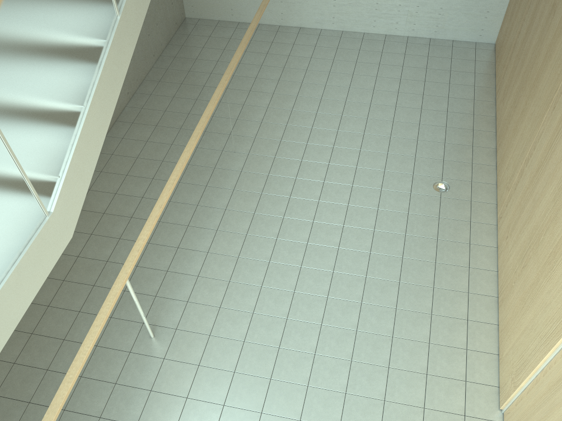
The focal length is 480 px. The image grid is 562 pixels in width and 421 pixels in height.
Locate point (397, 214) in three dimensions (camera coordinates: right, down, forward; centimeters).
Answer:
(124, 6, 527)

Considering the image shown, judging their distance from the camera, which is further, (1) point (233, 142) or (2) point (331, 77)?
(2) point (331, 77)

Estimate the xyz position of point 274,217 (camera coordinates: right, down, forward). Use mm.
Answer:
(-69, 79, 5296)

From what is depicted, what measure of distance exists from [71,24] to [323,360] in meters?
2.89

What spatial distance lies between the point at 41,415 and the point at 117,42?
112 inches

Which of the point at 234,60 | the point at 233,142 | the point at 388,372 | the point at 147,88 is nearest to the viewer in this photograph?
the point at 388,372

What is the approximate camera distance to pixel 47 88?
2.93 metres

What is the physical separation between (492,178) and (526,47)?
135cm

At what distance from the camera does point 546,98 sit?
15.0 feet

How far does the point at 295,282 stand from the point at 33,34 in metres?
2.76

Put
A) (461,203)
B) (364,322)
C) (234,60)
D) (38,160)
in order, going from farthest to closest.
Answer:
1. (234,60)
2. (461,203)
3. (364,322)
4. (38,160)

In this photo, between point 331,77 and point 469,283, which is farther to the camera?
point 331,77

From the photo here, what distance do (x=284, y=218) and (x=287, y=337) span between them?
60.2 inches

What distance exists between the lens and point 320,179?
5727mm

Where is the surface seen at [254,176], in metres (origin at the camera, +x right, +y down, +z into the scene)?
(-0.30, -0.36, 5.80)

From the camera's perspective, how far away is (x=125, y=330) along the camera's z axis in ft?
13.9

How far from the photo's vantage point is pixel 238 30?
8.33m

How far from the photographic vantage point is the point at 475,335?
4.11m

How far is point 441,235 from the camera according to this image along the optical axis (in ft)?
16.5

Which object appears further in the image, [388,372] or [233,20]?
[233,20]

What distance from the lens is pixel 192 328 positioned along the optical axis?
424cm

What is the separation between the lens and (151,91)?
7.15m

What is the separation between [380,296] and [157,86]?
14.8ft
